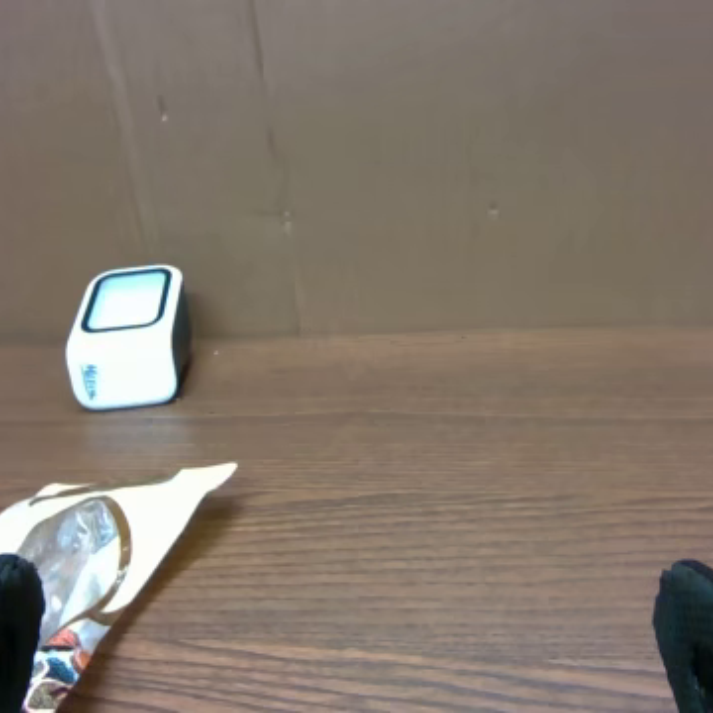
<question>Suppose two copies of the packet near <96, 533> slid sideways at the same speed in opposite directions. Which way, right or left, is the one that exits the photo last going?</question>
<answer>right</answer>
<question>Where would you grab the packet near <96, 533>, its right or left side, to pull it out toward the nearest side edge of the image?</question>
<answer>left</answer>
